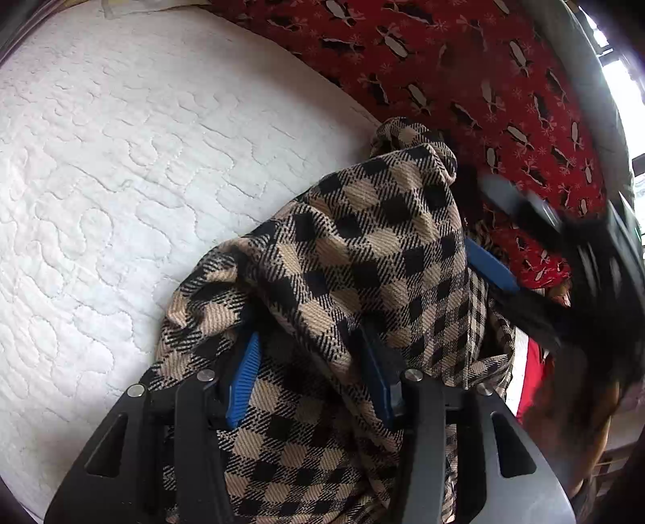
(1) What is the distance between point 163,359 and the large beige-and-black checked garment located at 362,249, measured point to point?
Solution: 0.107m
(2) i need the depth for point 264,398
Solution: 0.114m
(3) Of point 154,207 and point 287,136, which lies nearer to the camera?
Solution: Point 154,207
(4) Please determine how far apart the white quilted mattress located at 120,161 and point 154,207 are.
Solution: 0.043m
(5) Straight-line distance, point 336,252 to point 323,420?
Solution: 0.096m
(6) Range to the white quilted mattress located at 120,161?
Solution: 0.108m
